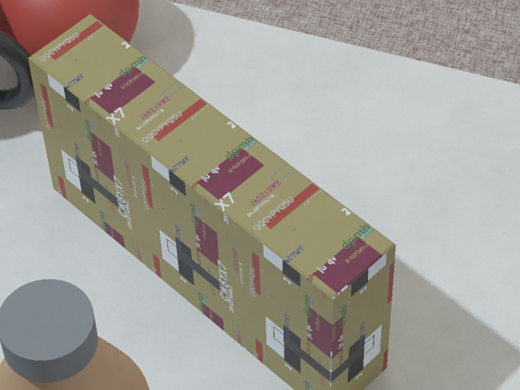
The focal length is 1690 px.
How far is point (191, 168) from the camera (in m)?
0.670
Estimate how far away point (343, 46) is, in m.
0.831
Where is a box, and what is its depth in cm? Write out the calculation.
Pixel: (214, 212)
Endpoints: (32, 56), (388, 353)
Size in pixels = sqrt((388 - 32)**2 + (353 - 56)**2) = 464 px
Actual size ~ 19.3 cm
Depth = focal length * actual size / size in pixels = 1690 * 19.3 / 464 = 70.3 cm
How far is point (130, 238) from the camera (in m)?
0.746
